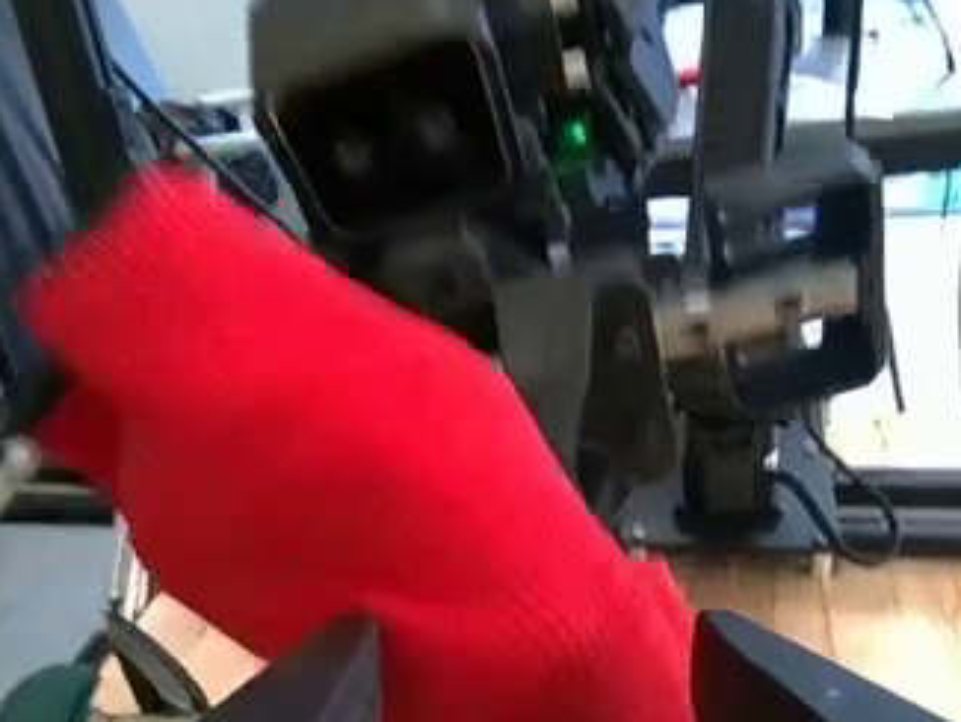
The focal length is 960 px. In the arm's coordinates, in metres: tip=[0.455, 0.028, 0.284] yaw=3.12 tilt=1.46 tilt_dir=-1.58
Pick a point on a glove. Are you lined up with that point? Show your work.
Glove: pixel (382, 510)
Spot straight below the gripper: (557, 671)
Offset right in the picture ~ -0.018 m
Offset up in the picture ~ 0.007 m
Picture right, in the arm's axes = (cos(yaw), sin(yaw)) = (cos(3.12), sin(3.12)) = (-1.000, 0.022)
Picture up, in the arm's axes = (-sin(yaw), cos(yaw)) = (-0.022, -1.000)
Move = offset right * picture right + offset up * picture up = -0.018 * (-1.000, 0.022) + 0.007 * (-0.022, -1.000) = (0.018, -0.007) m
Target = tip + move = (0.455, 0.028) + (0.018, -0.007) = (0.473, 0.021) m
Length of the move = sqrt(0.018**2 + (-0.007)**2) = 0.019 m
Lined up (within 0.02 m)? 0.019 < 0.02, so yes
